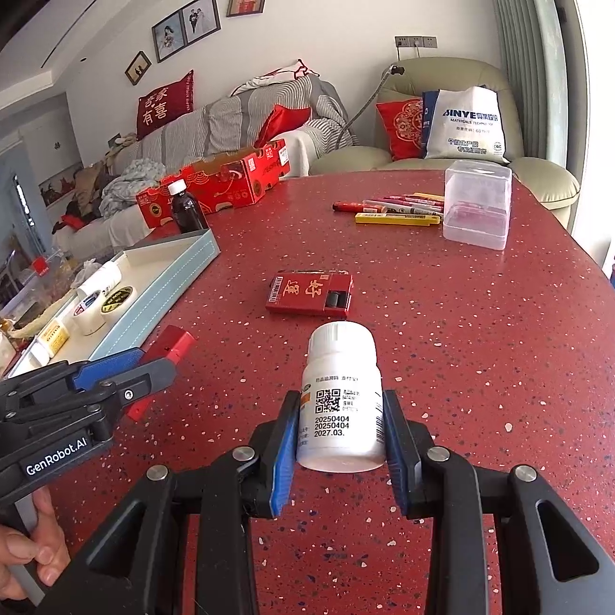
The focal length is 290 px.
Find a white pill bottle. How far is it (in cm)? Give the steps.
Pixel: (342, 402)
Edge pixels: (301, 397), (383, 397)
Size in pixels = 383 - 301 = 82 px
Physical size ~ 3.0 cm
Depth = focal length * physical size / size in pixels = 290 * 3.0 / 82 = 10.6 cm
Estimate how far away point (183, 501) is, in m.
0.061
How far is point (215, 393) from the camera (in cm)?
17.9
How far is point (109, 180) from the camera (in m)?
1.690
